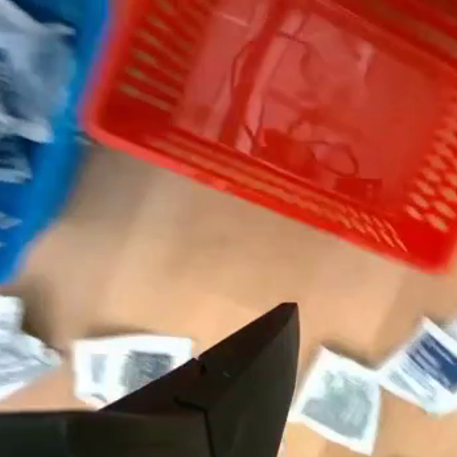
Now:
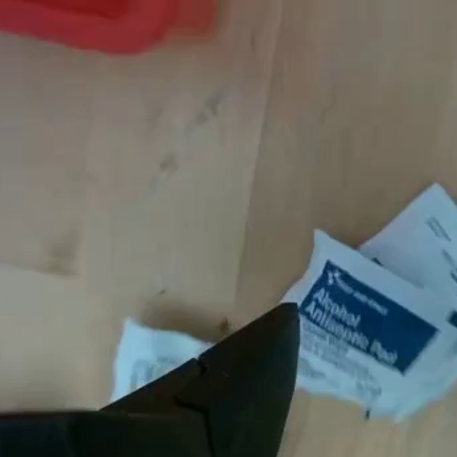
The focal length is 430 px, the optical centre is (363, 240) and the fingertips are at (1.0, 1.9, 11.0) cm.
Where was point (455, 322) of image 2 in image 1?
out of view
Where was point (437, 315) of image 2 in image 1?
out of view
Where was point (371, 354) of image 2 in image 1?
[439, 381]
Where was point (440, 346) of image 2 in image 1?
out of view
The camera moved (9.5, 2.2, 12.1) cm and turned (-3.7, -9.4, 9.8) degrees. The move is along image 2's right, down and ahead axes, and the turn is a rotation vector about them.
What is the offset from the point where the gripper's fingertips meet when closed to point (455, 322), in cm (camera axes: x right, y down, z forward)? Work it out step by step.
Match in image 1: out of view, so can't triangulate
Estimated depth: about 11.5 cm
Right of the camera = (x - centre x) * depth / focal length = (455 - 363) * 11.5 / 430 = 2.5 cm
Down from the camera = (y - centre y) * depth / focal length = (322 - 240) * 11.5 / 430 = 2.2 cm
Offset = (right, down, depth) - fingertips = (2.5, 2.2, 11.5) - (1.0, 1.9, 11.0) = (1.5, 0.3, 0.5) cm
If I closed now, would that point be between the fingertips? yes
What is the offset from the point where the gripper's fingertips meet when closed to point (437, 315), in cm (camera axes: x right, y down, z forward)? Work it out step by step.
Match in image 1: out of view, so can't triangulate
Estimated depth: about 11.5 cm
Right of the camera = (x - centre x) * depth / focal length = (437 - 363) * 11.5 / 430 = 2.0 cm
Down from the camera = (y - centre y) * depth / focal length = (315 - 240) * 11.5 / 430 = 2.0 cm
Offset = (right, down, depth) - fingertips = (2.0, 2.0, 11.5) - (1.0, 1.9, 11.0) = (1.0, 0.1, 0.5) cm
If I closed now, would that point be between the fingertips? yes
